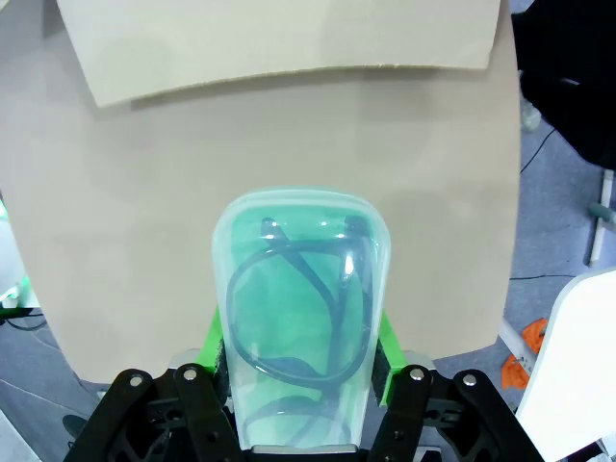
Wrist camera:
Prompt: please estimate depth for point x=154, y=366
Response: Roughly 40.3cm from the viewpoint.

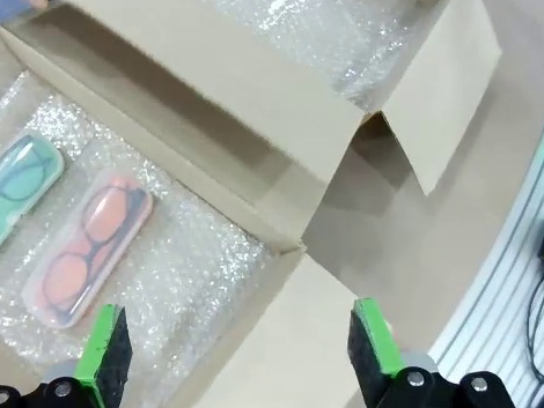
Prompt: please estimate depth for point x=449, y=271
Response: Roughly 44.5cm from the viewpoint.

